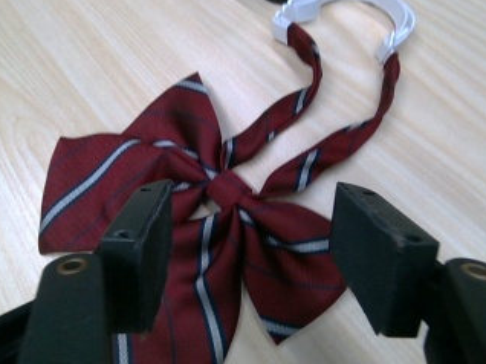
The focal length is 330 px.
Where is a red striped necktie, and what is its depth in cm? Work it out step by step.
Location: (257, 245)
Edges: (183, 82), (303, 324)
Size in the image = √((303 - 183)² + (324 - 82)²) = 270 px
True size ≈ 12.7 cm
Distance = focal length · true size / size in the image = 330 · 12.7 / 270 = 15.5 cm
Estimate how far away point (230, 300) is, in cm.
14.0
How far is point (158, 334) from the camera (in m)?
0.138
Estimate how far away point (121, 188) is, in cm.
15.5
